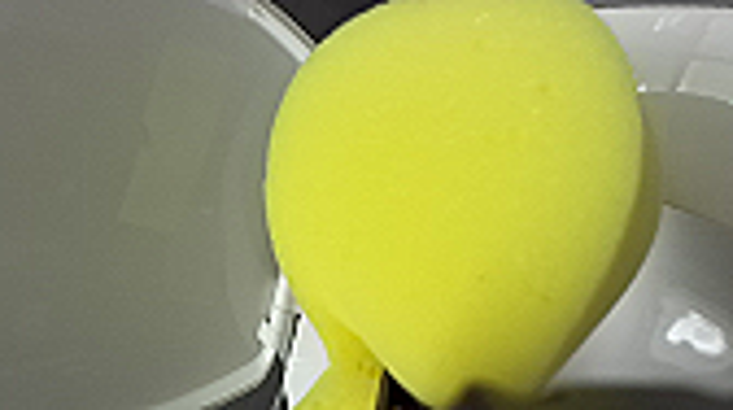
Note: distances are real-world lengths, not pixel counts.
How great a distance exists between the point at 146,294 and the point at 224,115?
0.486 ft

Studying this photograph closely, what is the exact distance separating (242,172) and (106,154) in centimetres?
9.1

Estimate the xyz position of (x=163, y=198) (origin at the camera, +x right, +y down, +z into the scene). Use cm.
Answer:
(-14.0, -0.7, 27.7)

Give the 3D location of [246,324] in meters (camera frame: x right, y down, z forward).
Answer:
(-0.098, 0.105, 0.342)

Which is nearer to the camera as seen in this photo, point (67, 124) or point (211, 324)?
point (67, 124)

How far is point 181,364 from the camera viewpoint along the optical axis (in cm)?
31.8

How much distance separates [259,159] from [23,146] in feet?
0.478

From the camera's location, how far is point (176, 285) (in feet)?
0.982

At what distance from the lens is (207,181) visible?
0.952 feet

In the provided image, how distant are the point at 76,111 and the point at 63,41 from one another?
0.131 ft

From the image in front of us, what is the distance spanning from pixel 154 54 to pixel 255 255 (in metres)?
0.169

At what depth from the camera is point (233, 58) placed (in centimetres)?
27.6

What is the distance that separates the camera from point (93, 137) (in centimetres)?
24.2

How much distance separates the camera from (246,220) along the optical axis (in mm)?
316

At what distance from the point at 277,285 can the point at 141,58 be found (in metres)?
0.207

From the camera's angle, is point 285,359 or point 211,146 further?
point 285,359

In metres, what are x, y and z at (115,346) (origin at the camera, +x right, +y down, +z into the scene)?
(-0.181, 0.104, 0.285)

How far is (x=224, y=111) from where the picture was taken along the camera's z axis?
0.929 ft

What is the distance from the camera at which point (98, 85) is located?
0.236m

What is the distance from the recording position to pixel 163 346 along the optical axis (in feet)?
1.004

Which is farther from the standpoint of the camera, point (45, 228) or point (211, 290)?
point (211, 290)
